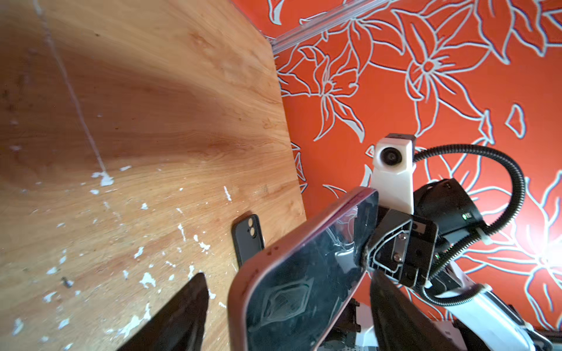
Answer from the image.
After a 97 mm push forward along its pointing axis, is the end effector still shy of the black phone case at pixel (248, 245)?
yes
Does the end effector need a leftward or rightward shift to align with the black phone case at pixel (248, 245)? Use a full sentence.
The side of the gripper that the black phone case at pixel (248, 245) is on is the left.
